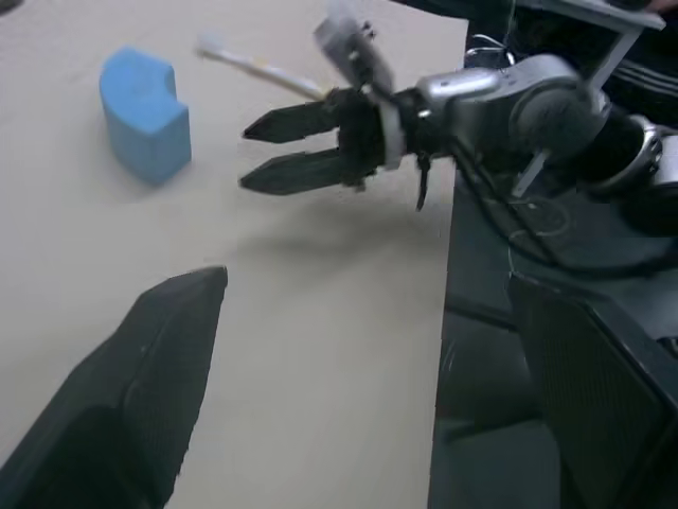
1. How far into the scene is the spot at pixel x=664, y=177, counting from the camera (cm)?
31.3
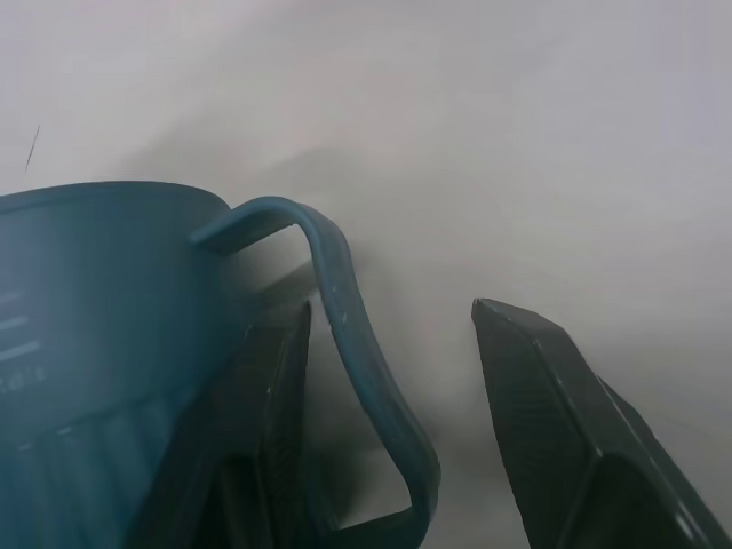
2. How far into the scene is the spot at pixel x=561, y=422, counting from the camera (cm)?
6.4
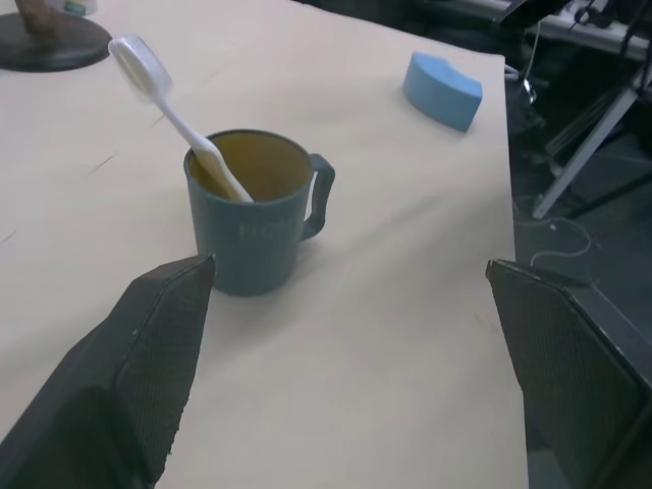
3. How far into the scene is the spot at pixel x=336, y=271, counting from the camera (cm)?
30.9
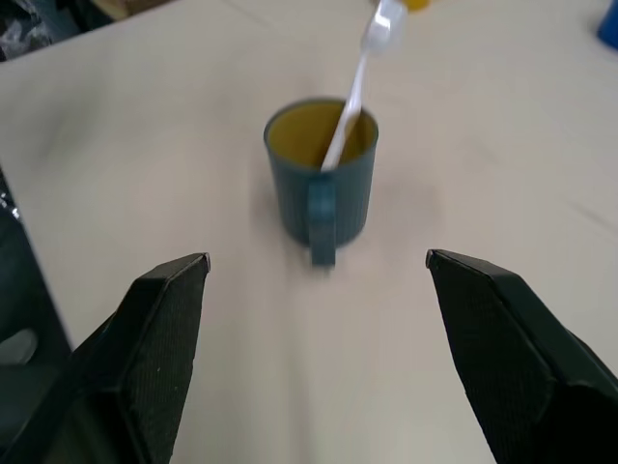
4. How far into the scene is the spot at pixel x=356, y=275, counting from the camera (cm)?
29.7
